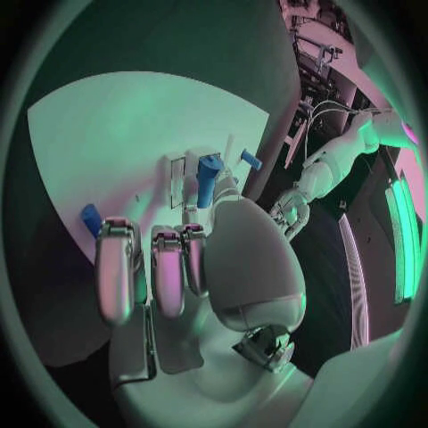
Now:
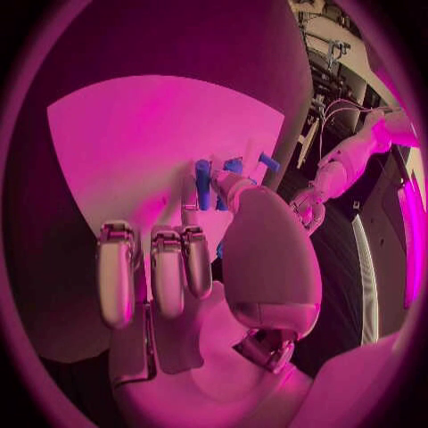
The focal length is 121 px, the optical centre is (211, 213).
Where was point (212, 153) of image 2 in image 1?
[188, 149]
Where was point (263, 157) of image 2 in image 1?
[245, 155]
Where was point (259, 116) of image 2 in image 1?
[242, 113]
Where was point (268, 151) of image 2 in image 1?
[252, 149]
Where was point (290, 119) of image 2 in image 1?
[275, 118]
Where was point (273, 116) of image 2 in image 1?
[258, 115]
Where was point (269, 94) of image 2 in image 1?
[253, 91]
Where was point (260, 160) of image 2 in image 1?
[242, 157]
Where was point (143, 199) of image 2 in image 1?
[116, 196]
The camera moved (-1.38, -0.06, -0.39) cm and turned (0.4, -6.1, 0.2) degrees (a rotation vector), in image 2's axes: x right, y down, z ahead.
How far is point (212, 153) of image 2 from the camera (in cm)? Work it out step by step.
Same point in image 1: (188, 149)
Lens distortion: too large to triangulate
Depth ≈ 14.6 cm
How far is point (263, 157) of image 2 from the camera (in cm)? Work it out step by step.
Same point in image 1: (245, 155)
Lens distortion: too large to triangulate
Depth ≈ 22.6 cm
